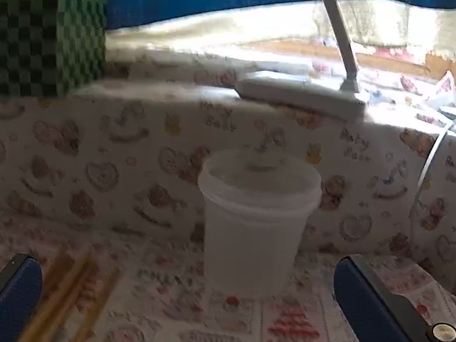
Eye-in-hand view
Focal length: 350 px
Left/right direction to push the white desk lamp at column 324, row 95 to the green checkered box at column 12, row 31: left.
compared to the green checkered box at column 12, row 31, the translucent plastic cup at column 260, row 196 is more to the right in this shot.
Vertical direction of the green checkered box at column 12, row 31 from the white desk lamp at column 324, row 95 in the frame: up
